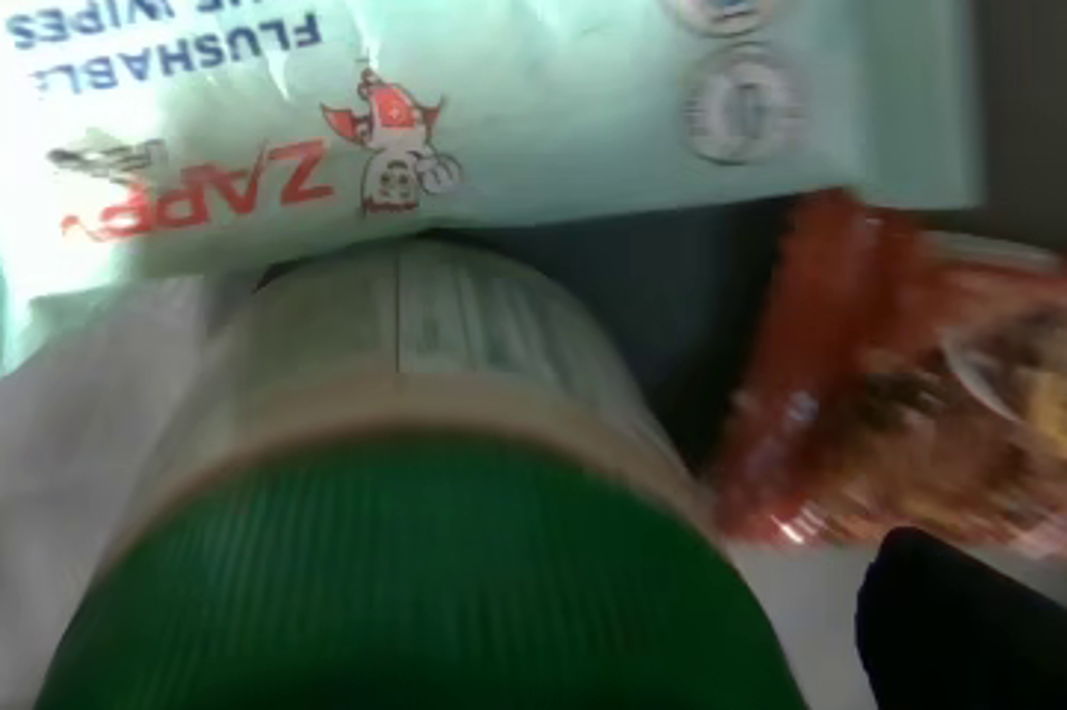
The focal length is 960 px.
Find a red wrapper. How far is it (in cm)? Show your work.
Location: (1027, 400)
Opposite edges: (1023, 551), (1044, 253)
Size in the image = sqrt((1044 - 1023)**2 + (551 - 253)**2) = 299 px
Actual size ~ 4.2 cm
Distance = focal length * actual size / size in the image = 960 * 4.2 / 299 = 13.5 cm
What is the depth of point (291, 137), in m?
0.107
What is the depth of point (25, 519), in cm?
15.2
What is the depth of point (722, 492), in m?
0.138
